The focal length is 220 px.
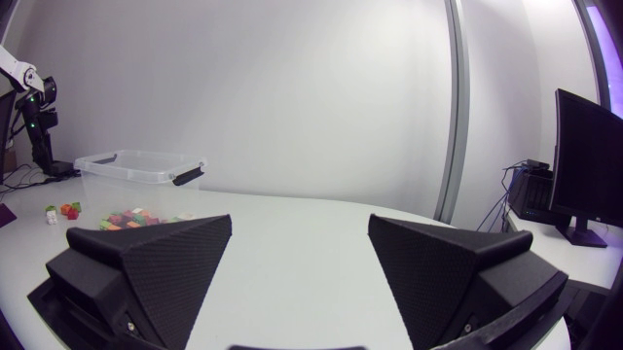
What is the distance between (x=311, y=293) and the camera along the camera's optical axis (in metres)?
0.313

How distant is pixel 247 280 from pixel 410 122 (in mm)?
805

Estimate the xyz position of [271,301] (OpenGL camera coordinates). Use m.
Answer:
(-0.047, -0.208, -0.285)

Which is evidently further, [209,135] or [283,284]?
[209,135]

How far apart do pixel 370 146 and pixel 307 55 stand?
1.357 feet

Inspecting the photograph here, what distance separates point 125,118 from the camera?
71.0 centimetres

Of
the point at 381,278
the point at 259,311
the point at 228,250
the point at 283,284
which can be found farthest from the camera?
the point at 228,250

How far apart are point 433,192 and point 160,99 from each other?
1230mm

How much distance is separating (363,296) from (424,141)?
74.1 cm

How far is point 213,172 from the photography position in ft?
2.582

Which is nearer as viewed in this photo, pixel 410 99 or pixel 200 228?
pixel 200 228

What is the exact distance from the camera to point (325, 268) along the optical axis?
38.5 centimetres

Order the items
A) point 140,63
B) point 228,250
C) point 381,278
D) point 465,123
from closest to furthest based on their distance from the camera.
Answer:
point 381,278
point 228,250
point 465,123
point 140,63

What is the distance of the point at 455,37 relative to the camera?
20.49 inches

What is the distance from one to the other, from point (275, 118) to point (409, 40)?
25.69 inches

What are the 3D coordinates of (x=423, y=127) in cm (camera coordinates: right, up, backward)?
(50.8, 15.1, -82.2)

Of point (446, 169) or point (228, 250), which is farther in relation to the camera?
point (446, 169)

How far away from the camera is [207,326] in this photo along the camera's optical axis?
0.213m

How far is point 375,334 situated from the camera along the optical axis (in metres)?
0.220

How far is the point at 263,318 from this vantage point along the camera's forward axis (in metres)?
0.248

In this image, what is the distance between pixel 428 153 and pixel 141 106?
4.018ft

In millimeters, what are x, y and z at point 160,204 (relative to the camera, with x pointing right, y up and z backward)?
(-229, -66, -299)

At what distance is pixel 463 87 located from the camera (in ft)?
1.744
